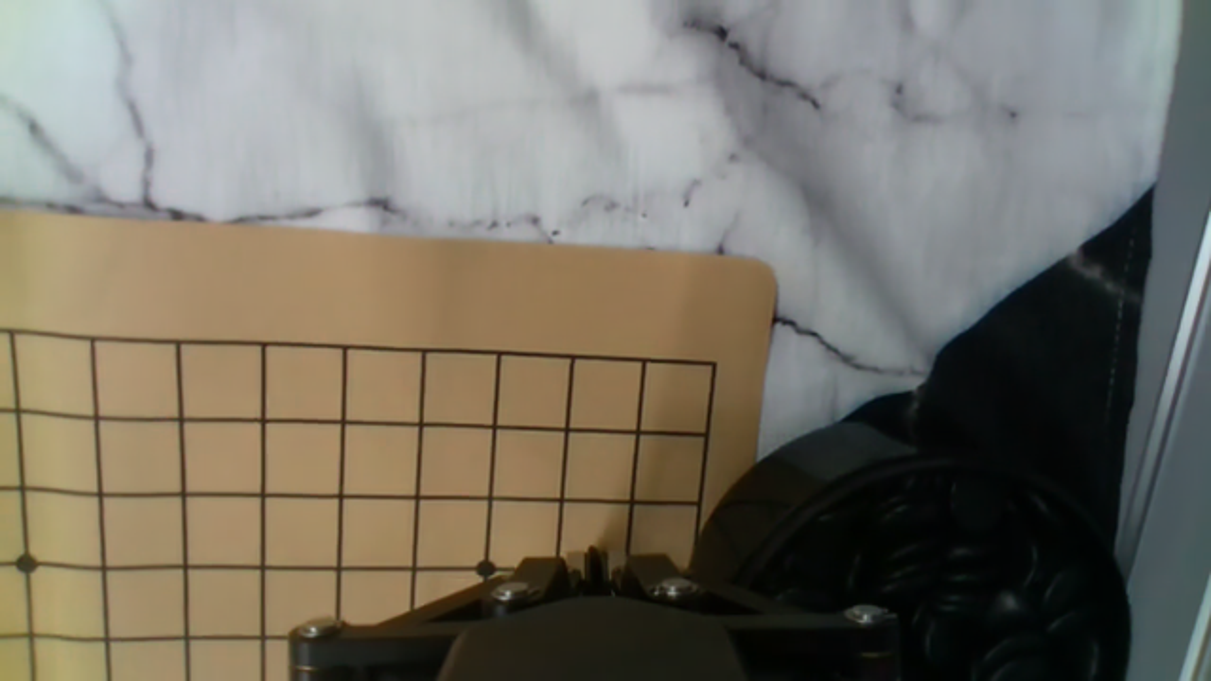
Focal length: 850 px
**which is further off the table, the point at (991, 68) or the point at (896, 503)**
the point at (896, 503)

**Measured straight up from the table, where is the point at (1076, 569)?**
4.3 centimetres

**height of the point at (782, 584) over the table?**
3.8 centimetres

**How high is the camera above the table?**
25.5 centimetres

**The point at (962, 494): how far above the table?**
3.9 centimetres

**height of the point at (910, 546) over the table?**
3.9 centimetres

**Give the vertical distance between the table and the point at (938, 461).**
4.3 centimetres

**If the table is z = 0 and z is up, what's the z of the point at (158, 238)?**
0.0 centimetres

